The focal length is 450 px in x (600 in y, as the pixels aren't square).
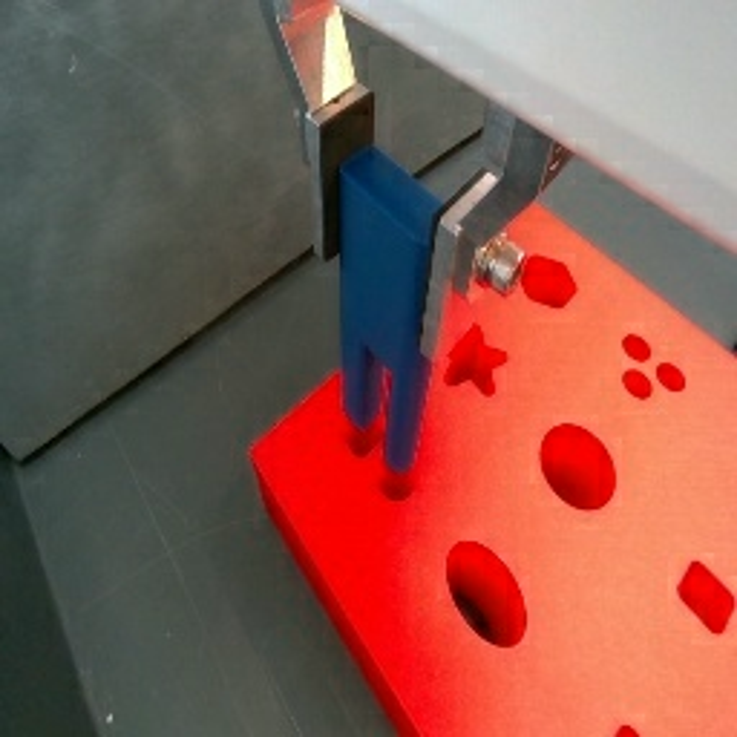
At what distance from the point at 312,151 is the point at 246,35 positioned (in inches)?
9.13

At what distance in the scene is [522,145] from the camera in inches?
3.73

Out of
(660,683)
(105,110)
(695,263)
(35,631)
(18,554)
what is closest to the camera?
(660,683)

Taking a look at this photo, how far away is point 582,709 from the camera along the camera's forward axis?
168mm

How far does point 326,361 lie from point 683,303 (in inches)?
10.56

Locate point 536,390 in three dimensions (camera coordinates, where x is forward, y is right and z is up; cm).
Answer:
(23.5, 9.3, -0.7)

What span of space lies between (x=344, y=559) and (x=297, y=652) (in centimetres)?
5.7

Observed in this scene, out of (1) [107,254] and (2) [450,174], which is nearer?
(1) [107,254]

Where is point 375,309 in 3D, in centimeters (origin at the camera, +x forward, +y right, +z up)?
(14.9, 0.5, 1.5)

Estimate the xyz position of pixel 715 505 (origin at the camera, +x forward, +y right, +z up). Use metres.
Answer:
(0.206, 0.164, -0.046)

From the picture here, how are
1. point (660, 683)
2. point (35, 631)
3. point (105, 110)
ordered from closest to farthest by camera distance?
1. point (660, 683)
2. point (35, 631)
3. point (105, 110)

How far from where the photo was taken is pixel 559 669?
0.174m

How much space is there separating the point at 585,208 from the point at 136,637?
0.401 meters

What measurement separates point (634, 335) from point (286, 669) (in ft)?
0.757

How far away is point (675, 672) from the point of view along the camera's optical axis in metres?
0.174

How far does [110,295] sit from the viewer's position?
28.3cm

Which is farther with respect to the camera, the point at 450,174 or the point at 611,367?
the point at 450,174

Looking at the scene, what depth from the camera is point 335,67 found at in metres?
0.127

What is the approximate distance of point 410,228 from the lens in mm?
123

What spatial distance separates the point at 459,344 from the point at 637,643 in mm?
132

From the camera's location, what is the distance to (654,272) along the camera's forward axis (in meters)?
0.349

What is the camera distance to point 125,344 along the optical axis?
11.35 inches

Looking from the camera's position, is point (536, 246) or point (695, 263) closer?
point (536, 246)
